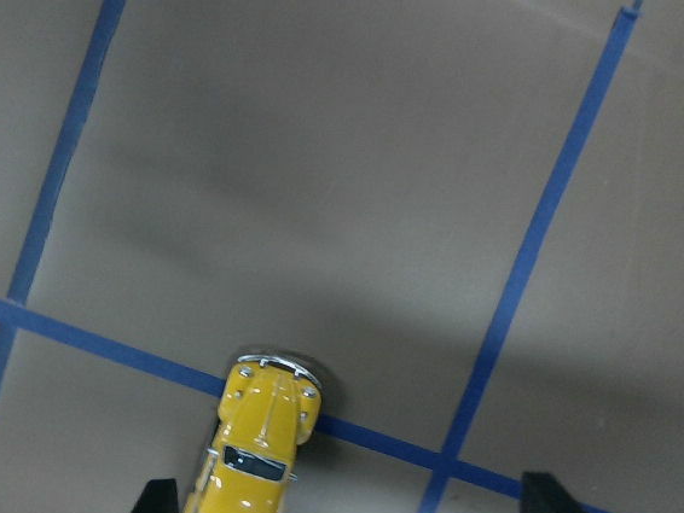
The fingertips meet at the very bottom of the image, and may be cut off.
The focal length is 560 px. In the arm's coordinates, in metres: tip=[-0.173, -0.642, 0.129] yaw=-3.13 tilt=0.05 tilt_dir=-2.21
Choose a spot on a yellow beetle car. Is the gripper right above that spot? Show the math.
Yellow beetle car: pixel (271, 397)
Spot straight below the gripper: (319, 387)
Offset right in the image ≈ -0.024 m
Offset up in the image ≈ -0.001 m
Image right, in the arm's axes = (cos(yaw), sin(yaw)) = (cos(-3.13), sin(-3.13)) = (-1.000, -0.012)
Image up, in the arm's axes = (-sin(yaw), cos(yaw)) = (0.012, -1.000)
Move = offset right × image right + offset up × image up = -0.024 × (-1.000, -0.012) + (-0.001) × (0.012, -1.000) = (0.024, 0.001) m
New position = tip + move = (-0.173, -0.642) + (0.024, 0.001) = (-0.149, -0.641) m
Distance to move = √(0.024² + 0.001²) = 0.024 m
Lined up (within 0.02 m)? 0.024 ≥ 0.02, so no
